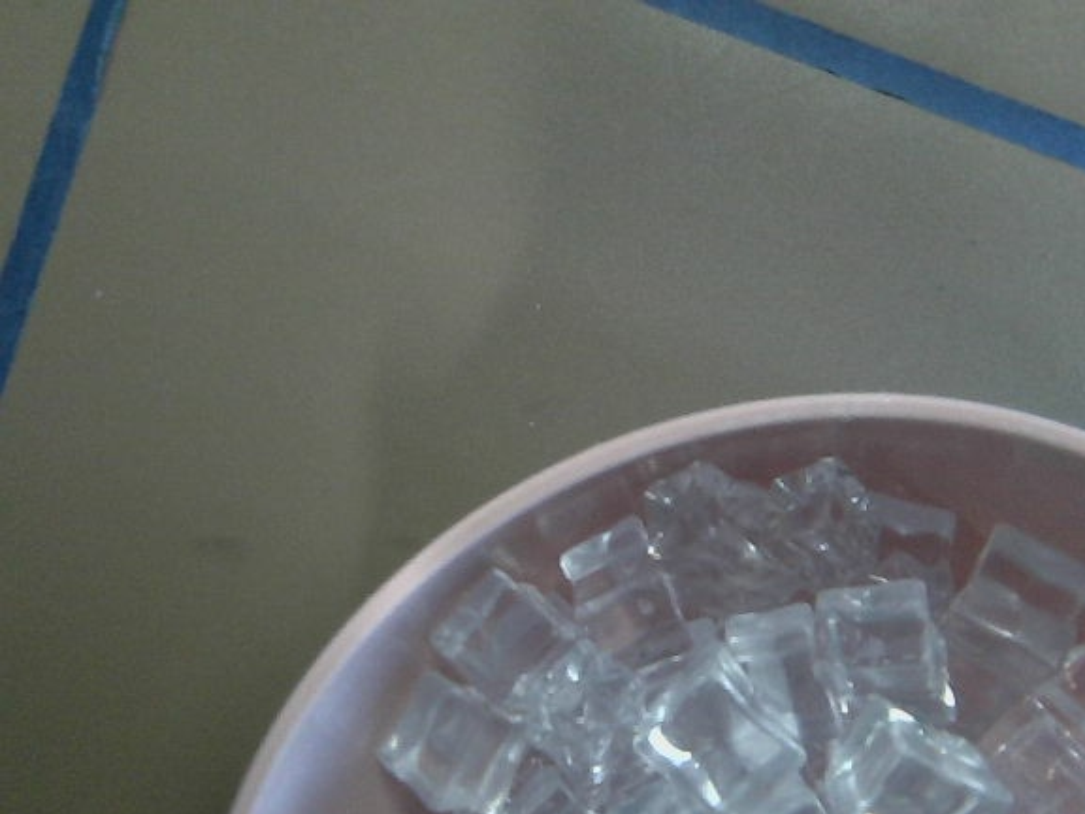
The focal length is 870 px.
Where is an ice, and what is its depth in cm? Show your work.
Location: (449, 748)
Endpoints: (400, 721), (508, 781)
Apparent span = √((508 − 400)² + (781 − 721)²) = 124 px
True span ≈ 2.6 cm
Distance from the camera = focal length × true span ÷ apparent span = 870 × 2.6 ÷ 124 = 18.2 cm
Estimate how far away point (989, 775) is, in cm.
16.9
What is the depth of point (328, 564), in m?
0.23
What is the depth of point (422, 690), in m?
0.18
